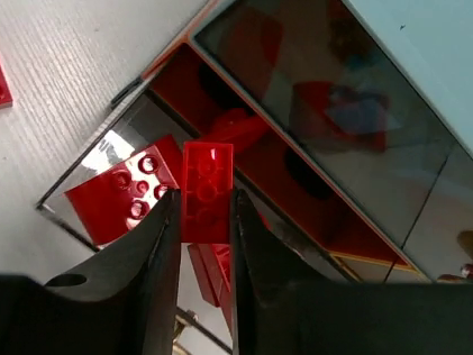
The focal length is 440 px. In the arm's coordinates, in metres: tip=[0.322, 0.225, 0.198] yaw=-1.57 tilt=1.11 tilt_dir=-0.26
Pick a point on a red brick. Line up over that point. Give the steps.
Red brick: pixel (207, 175)
Where the gripper would land: (207, 199)
Gap right in the picture ≈ -0.004 m
Gap up in the picture ≈ 0.007 m
Picture right, in the arm's axes = (cos(yaw), sin(yaw)) = (cos(-1.57), sin(-1.57)) = (0.001, -1.000)
Picture up, in the arm's axes = (-sin(yaw), cos(yaw)) = (1.000, 0.001)
Move = gap right × picture right + gap up × picture up = -0.004 × (0.001, -1.000) + 0.007 × (1.000, 0.001) = (0.007, 0.004) m
New position = tip + move = (0.322, 0.225) + (0.007, 0.004) = (0.329, 0.229) m
Distance to move = √(0.007² + 0.004²) = 0.008 m
Lined up to begin with (within 0.02 m)? 0.008 < 0.02, so yes
